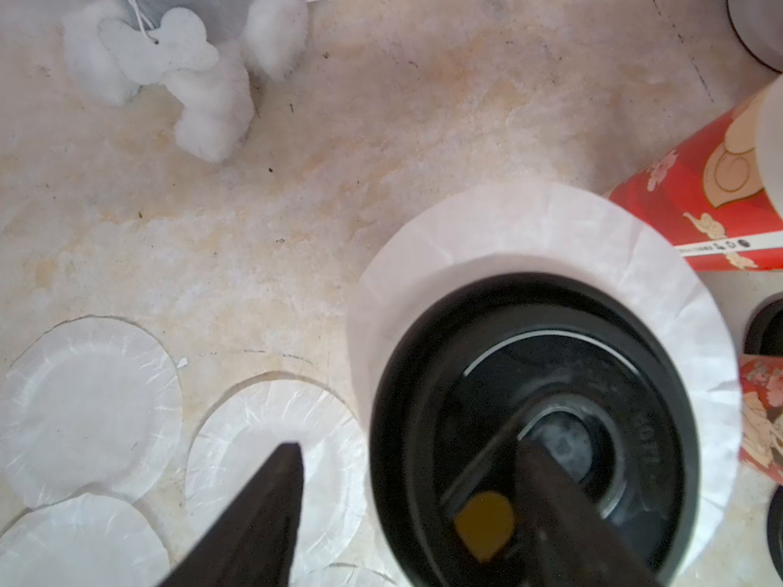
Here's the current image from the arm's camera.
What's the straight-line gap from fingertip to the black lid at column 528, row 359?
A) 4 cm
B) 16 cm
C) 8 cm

A) 4 cm

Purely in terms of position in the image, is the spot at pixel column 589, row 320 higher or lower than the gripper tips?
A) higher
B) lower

A) higher

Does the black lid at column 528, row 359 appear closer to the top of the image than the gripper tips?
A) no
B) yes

B) yes

